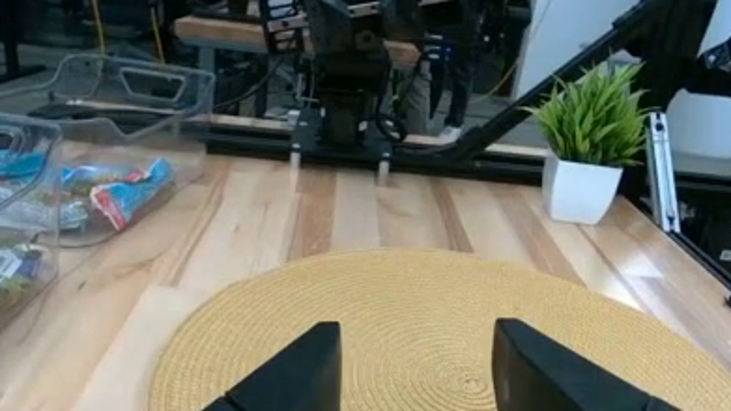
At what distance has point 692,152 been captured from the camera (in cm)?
351.6

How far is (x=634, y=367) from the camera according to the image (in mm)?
403

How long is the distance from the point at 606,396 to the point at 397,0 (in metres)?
0.497

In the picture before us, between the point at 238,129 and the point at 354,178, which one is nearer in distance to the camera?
the point at 354,178

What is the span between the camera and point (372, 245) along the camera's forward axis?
1.788 ft

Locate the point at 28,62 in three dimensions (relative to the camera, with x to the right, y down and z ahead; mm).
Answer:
(-2621, -1108, 4773)

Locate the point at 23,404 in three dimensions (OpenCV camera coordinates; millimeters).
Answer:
(-180, 105, 311)

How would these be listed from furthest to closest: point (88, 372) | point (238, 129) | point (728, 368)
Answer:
point (238, 129), point (728, 368), point (88, 372)

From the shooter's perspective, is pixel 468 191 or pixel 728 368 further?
pixel 468 191

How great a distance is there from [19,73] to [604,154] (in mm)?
4851

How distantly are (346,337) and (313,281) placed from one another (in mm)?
79

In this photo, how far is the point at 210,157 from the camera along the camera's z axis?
2.377ft

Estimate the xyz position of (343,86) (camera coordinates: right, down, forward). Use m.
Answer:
(-0.026, -0.139, 0.726)

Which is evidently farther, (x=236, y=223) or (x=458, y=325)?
(x=236, y=223)

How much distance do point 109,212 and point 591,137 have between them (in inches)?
18.25

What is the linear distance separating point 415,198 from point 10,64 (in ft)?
16.219

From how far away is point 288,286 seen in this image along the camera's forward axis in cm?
45.8

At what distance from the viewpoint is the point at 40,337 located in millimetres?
366

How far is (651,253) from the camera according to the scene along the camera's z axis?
1.977 ft

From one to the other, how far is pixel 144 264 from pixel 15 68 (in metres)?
4.922

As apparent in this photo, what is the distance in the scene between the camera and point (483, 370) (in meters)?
0.383

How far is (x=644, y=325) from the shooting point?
457mm

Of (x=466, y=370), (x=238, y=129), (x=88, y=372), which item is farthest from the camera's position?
(x=238, y=129)
